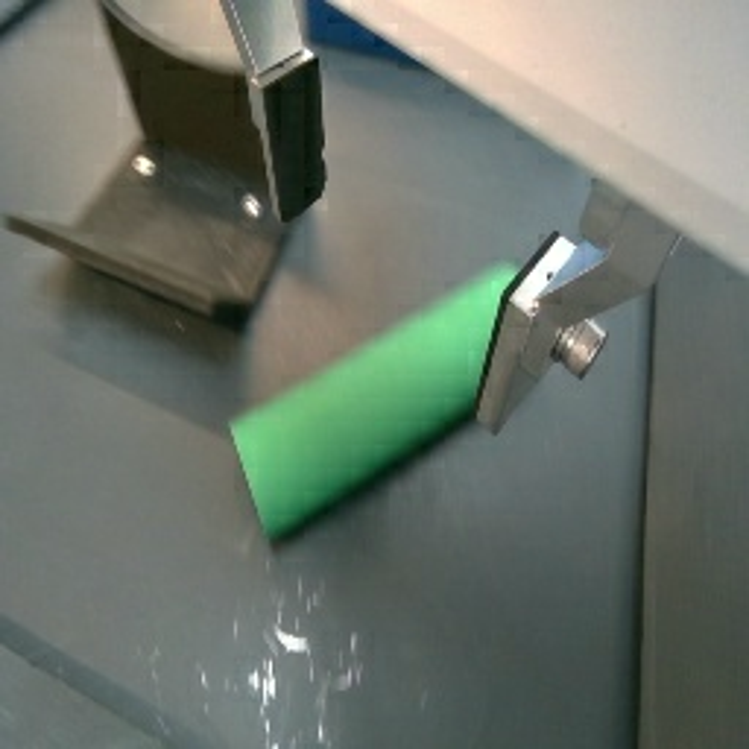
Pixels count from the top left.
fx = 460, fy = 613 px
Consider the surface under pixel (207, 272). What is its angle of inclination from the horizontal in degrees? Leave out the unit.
1

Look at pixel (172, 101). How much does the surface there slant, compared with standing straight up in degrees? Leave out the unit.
0

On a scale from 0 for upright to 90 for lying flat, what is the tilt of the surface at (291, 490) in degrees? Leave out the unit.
50

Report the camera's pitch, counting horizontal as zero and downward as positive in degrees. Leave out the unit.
57

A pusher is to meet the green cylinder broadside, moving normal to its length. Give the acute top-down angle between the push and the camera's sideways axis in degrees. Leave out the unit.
58

